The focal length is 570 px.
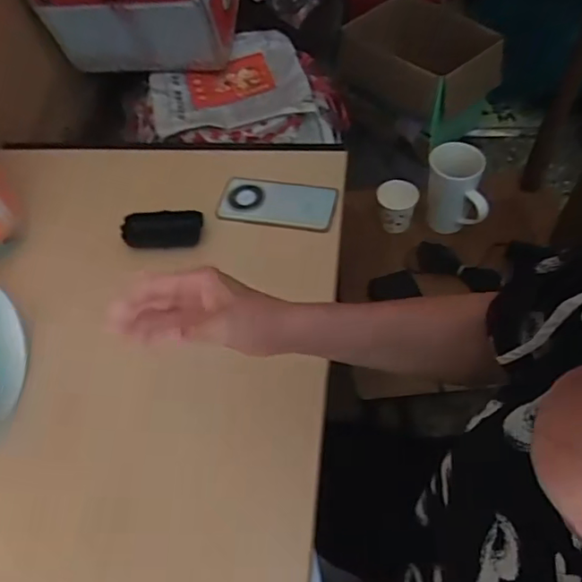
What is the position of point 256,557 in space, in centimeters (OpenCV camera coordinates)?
(-3.3, 25.4, 54.4)

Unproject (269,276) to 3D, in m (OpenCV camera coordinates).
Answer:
(-0.030, -0.021, 0.823)

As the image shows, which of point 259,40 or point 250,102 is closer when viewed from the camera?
point 250,102

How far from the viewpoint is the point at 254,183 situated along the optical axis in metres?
0.86

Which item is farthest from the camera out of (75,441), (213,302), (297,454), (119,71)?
(119,71)

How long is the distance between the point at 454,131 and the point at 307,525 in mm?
1651

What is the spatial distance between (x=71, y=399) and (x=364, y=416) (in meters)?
0.45

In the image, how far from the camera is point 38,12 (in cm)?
117.4

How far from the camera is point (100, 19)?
1184 millimetres

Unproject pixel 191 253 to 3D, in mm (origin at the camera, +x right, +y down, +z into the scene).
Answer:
(-141, -52, 804)

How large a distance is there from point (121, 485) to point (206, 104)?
101.6cm

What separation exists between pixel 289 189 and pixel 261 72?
643mm

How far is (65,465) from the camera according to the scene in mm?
517

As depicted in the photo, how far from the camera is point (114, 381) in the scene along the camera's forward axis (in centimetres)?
53.8

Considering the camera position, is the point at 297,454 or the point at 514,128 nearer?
the point at 297,454

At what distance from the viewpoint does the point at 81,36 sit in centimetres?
123.0

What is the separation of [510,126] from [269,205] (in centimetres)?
162.3

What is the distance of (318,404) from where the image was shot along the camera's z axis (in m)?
0.59

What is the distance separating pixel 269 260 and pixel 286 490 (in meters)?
0.35

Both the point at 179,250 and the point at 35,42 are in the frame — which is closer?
the point at 179,250

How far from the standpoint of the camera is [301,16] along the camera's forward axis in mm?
1580

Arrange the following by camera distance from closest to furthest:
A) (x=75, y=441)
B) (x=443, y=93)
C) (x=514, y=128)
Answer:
(x=75, y=441), (x=443, y=93), (x=514, y=128)

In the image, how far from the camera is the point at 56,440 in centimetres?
51.9
